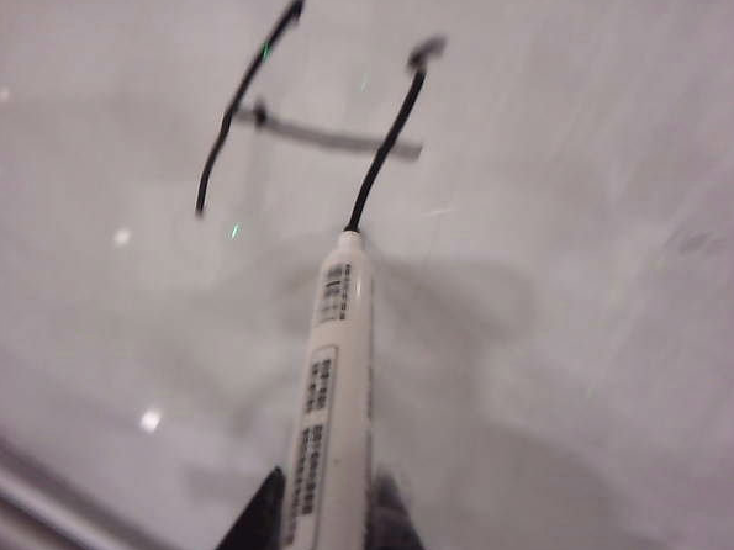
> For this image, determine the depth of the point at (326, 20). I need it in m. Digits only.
0.150
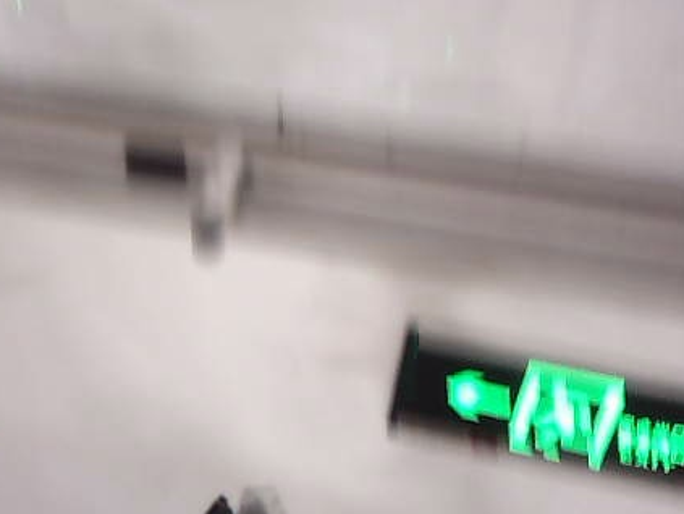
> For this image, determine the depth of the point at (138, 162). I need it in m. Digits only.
0.398
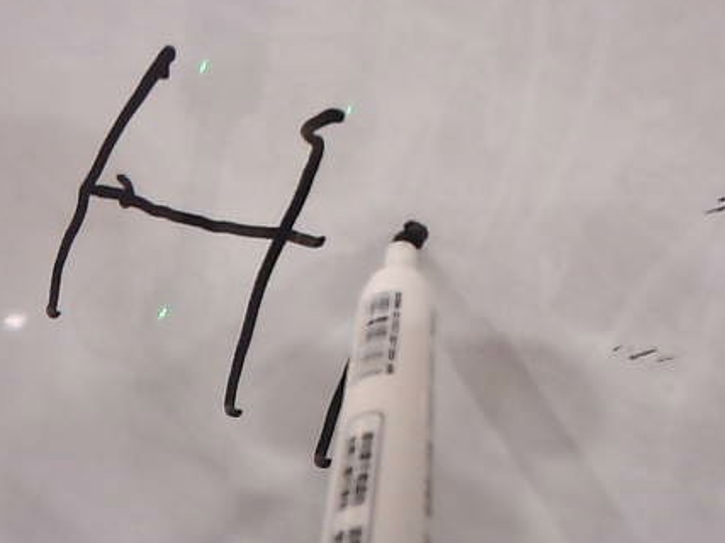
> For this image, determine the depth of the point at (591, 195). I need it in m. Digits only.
0.153
